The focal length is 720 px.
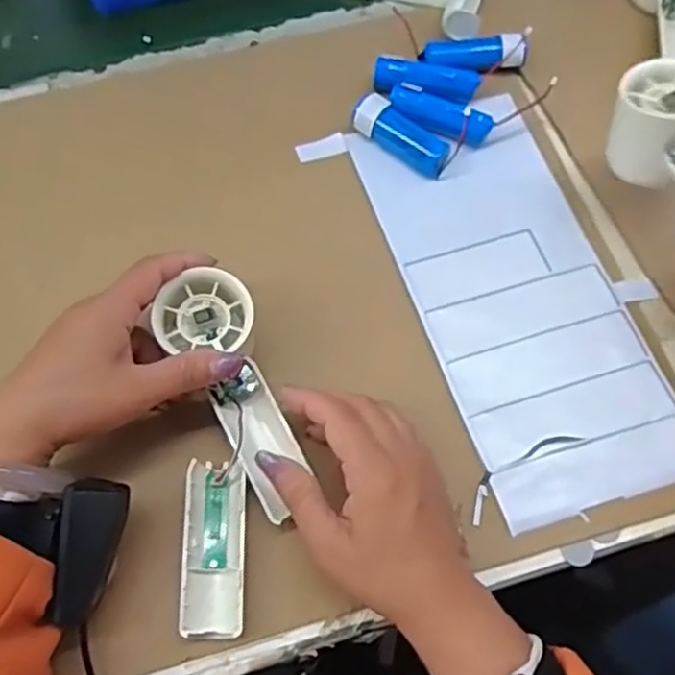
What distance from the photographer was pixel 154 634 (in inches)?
14.70

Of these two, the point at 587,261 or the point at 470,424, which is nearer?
the point at 470,424

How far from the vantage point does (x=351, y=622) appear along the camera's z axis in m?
0.387

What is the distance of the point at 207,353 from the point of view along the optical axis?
38.5 centimetres

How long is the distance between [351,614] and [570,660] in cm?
11.5

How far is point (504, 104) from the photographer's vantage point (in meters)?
0.539

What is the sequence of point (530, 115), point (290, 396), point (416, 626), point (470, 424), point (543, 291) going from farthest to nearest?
point (530, 115) > point (543, 291) > point (470, 424) > point (290, 396) > point (416, 626)

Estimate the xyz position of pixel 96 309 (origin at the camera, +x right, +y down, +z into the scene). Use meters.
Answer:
(-0.128, -0.014, 0.374)

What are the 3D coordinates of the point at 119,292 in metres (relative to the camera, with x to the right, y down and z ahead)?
(-0.118, -0.024, 0.382)

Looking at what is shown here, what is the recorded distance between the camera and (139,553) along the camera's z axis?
400mm

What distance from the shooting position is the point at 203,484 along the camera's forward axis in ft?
1.328

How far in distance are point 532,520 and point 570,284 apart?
16.0 cm

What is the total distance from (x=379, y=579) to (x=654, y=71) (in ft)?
1.115

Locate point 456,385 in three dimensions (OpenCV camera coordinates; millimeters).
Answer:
(73, 30, 447)

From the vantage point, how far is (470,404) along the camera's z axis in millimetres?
440

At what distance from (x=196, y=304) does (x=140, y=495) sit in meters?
0.117

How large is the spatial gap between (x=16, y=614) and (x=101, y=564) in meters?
0.047

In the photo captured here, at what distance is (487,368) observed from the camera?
45.3cm

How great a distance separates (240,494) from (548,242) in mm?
267

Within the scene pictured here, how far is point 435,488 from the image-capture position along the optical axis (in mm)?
369

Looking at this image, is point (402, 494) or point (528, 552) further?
point (528, 552)

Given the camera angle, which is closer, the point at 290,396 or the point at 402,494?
the point at 402,494

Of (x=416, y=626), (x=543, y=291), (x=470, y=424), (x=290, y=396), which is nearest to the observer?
(x=416, y=626)
